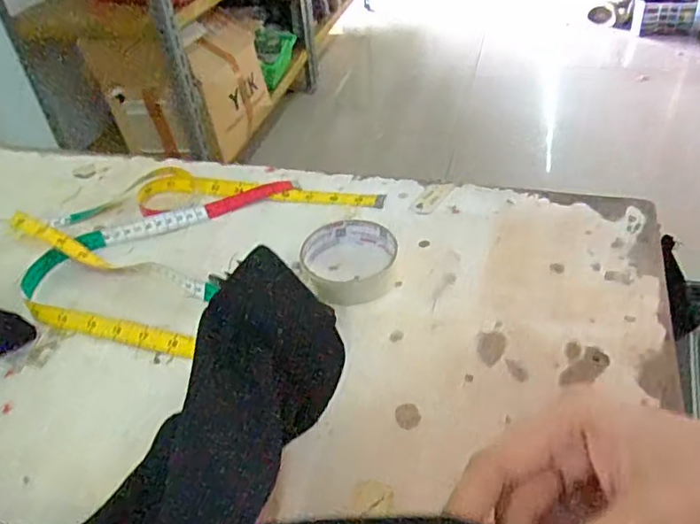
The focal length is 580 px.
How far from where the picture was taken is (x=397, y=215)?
0.55 metres

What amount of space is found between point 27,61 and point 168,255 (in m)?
1.36

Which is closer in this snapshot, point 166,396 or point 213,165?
point 166,396

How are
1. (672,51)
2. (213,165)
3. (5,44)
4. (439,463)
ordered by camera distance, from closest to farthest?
(439,463)
(213,165)
(5,44)
(672,51)

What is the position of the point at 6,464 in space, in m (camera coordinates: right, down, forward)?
(-0.226, 0.133, 0.380)

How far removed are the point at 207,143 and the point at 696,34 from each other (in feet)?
6.72

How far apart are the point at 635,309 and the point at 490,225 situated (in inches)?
5.59

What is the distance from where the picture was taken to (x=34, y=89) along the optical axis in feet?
5.30

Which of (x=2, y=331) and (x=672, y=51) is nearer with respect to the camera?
(x=2, y=331)

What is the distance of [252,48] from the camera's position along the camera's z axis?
1888 mm

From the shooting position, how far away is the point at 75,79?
1.59 meters

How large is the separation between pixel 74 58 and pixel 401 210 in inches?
53.92

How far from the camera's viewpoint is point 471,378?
1.316ft

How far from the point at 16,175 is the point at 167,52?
0.97 metres

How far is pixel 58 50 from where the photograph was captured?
1552 millimetres

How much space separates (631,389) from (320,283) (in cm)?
23.2

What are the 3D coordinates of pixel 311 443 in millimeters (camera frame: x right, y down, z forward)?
(-25, 118, 373)

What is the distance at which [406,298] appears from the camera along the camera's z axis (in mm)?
461

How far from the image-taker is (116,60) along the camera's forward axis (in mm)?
1539

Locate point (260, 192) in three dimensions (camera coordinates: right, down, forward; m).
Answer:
(-0.090, -0.070, 0.578)

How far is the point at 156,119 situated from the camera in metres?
1.64

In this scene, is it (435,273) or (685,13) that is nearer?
(435,273)

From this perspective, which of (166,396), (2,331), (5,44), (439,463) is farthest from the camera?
(5,44)
